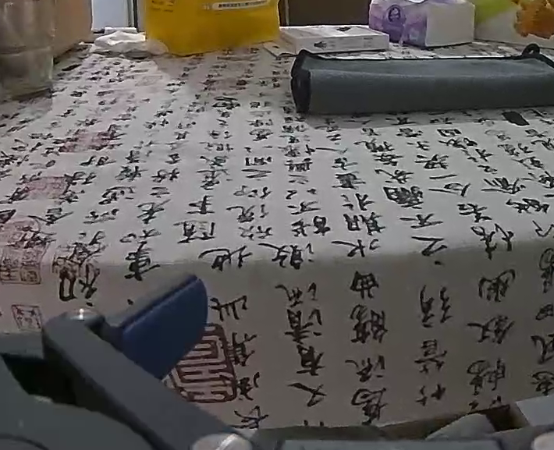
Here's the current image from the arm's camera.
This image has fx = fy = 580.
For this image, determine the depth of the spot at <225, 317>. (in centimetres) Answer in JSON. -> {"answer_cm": 28.3}
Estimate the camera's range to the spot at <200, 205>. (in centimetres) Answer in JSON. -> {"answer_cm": 33.2}
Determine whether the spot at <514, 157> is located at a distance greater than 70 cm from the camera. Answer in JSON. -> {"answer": false}
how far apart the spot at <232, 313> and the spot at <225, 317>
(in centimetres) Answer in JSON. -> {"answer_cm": 0.4}
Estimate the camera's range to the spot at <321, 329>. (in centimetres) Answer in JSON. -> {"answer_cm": 28.7}
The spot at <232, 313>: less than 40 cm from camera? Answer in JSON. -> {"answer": true}
